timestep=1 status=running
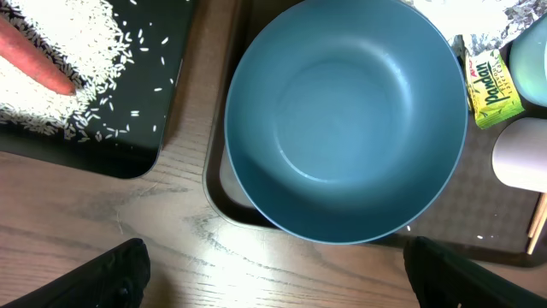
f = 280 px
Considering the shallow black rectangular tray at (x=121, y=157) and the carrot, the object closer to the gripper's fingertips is the shallow black rectangular tray.
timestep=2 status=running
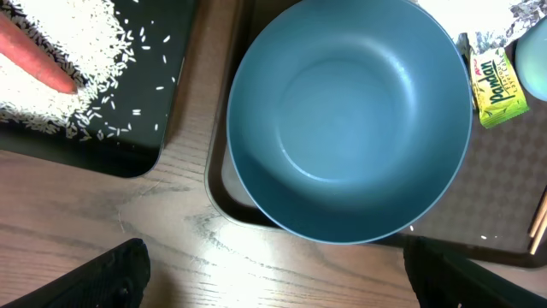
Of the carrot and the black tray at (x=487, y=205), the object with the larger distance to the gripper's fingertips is the black tray.
